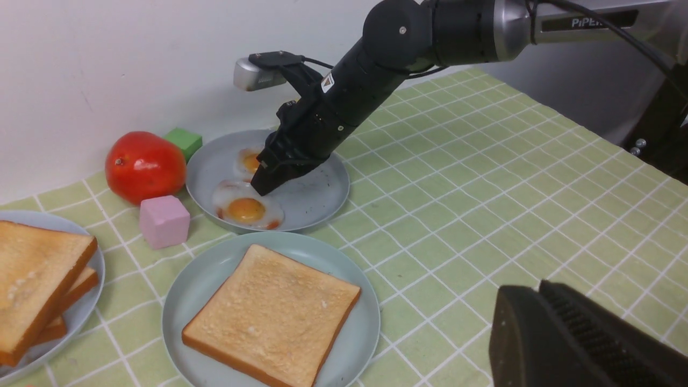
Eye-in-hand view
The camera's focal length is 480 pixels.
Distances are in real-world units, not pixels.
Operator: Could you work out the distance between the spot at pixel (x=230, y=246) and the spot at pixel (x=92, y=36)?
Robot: 25.4 cm
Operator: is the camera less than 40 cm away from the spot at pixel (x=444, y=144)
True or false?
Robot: false
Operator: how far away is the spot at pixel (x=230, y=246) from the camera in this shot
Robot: 50.2 cm
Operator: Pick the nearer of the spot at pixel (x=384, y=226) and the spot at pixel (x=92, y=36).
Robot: the spot at pixel (x=92, y=36)
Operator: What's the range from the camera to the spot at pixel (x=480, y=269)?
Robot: 56.8 cm
